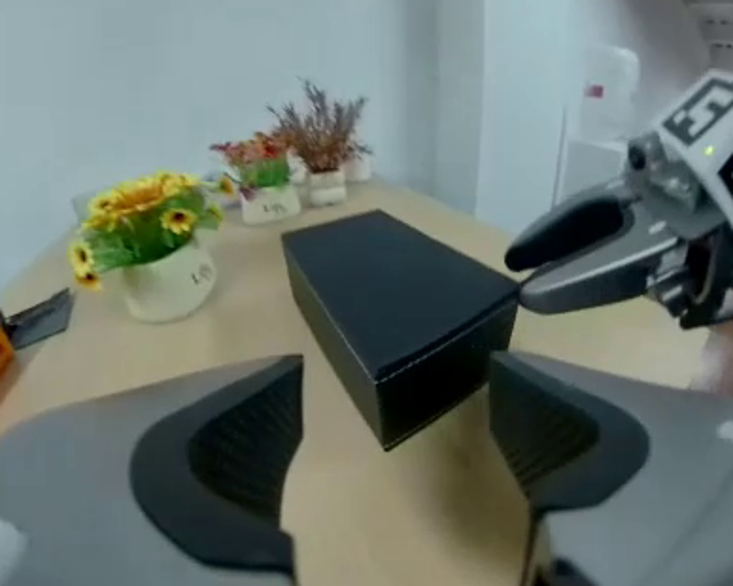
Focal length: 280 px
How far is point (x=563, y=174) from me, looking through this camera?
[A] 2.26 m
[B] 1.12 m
[B] 1.12 m
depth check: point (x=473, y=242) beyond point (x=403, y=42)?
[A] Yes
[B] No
[B] No
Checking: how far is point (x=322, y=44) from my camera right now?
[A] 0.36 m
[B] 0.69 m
[B] 0.69 m
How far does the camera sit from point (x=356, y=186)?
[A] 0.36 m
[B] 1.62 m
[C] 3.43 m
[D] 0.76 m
[D] 0.76 m
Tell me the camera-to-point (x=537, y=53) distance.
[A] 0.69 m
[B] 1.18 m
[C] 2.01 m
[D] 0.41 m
[A] 0.69 m
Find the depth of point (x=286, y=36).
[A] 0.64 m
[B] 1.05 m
[A] 0.64 m
